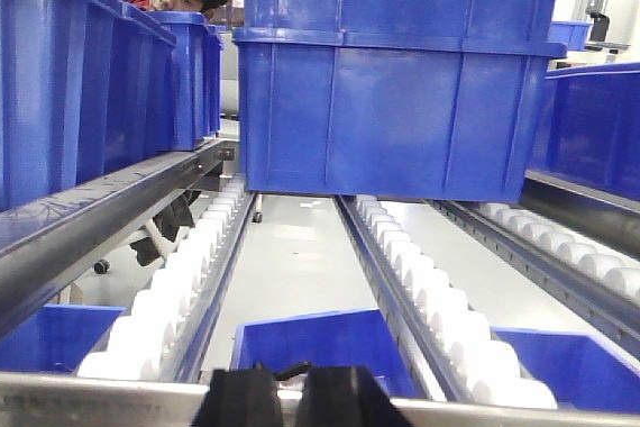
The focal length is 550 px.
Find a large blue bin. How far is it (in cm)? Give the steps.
Location: (374, 100)
Endpoints: (241, 100), (538, 100)
Size in the image = 538 - 241 = 297 px
Real size ≈ 33.1 cm
Depth = focal length · real size / size in the image = 550 · 33.1 / 297 = 61.3 cm
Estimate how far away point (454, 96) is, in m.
0.607
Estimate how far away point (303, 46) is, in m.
0.602
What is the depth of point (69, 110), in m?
0.432
